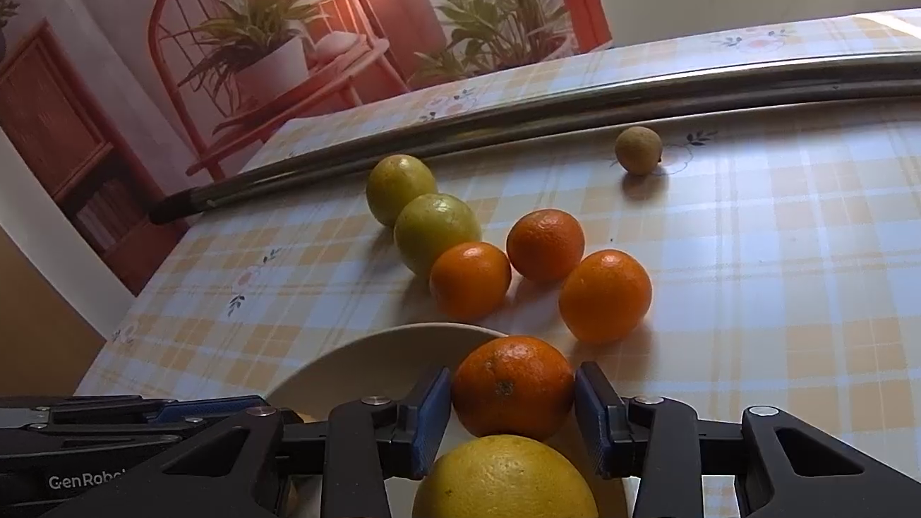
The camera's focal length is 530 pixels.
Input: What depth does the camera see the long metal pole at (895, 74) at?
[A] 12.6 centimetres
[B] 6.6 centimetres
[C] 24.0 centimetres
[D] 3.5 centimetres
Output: [C] 24.0 centimetres
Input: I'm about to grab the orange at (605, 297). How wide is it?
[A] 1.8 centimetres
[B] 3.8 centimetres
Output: [B] 3.8 centimetres
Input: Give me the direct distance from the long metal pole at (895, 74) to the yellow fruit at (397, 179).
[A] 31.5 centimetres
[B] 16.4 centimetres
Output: [A] 31.5 centimetres
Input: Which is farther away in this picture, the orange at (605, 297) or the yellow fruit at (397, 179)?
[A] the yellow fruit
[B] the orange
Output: [A] the yellow fruit
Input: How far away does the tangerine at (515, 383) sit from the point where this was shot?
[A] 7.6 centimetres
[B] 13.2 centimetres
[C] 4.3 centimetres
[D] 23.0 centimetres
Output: [B] 13.2 centimetres
